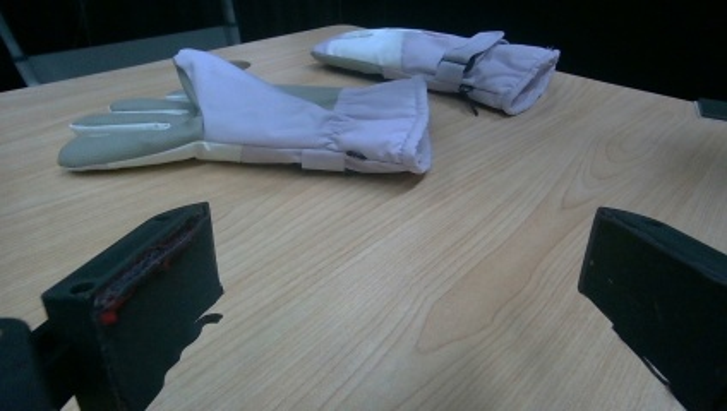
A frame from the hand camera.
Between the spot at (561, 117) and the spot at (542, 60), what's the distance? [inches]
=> Roughly 2.0 in in a straight line.
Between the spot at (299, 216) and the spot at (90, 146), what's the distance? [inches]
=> Roughly 6.0 in in a straight line.
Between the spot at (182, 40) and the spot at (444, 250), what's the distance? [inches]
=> Roughly 67.0 in in a straight line.
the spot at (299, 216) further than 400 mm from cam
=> no
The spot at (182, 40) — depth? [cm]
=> I'd say 152.1 cm.
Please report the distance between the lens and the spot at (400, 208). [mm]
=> Maybe 215 mm.
